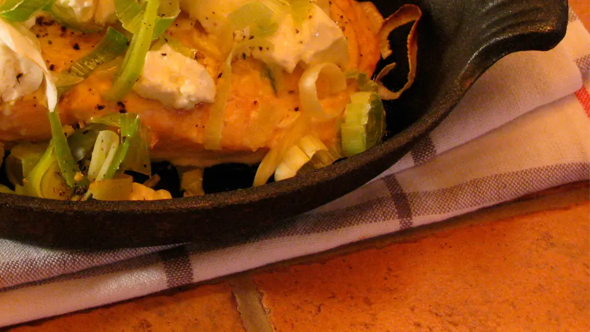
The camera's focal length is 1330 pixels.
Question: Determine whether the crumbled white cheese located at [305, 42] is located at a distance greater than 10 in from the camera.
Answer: yes

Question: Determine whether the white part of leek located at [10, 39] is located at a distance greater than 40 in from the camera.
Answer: no

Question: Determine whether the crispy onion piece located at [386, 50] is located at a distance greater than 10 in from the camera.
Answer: yes

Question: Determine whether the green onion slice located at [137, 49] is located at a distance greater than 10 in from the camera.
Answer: yes

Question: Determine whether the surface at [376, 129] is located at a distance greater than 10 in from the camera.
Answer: yes

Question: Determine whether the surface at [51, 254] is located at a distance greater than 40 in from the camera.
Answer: no

